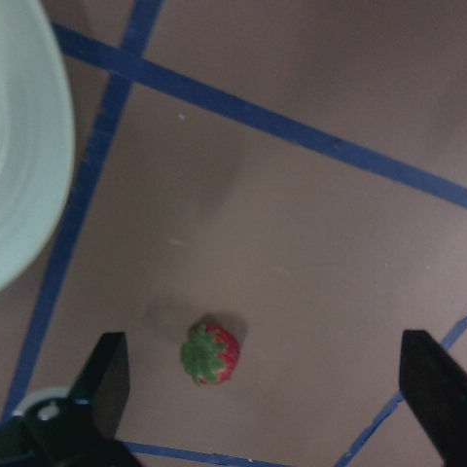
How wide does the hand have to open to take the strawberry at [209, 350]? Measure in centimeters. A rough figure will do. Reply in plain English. That'd be about 3 centimeters.
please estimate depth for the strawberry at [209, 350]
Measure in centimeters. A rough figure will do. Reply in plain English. It's 24 centimeters away.
